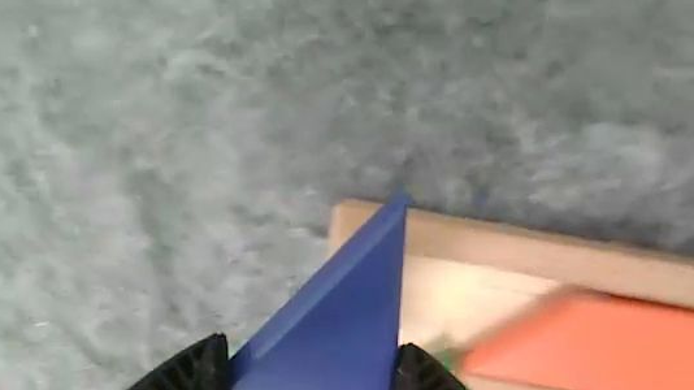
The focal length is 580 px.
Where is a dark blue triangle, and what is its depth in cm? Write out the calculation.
Location: (337, 345)
Endpoints: (245, 345), (398, 346)
Apparent size = √((398 - 245)² + (346 - 345)²) = 153 px
Physical size ≈ 3.3 cm
Depth = focal length · physical size / apparent size = 580 · 3.3 / 153 = 12.5 cm
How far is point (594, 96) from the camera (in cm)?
13.9
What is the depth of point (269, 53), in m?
0.154
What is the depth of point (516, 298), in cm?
15.4
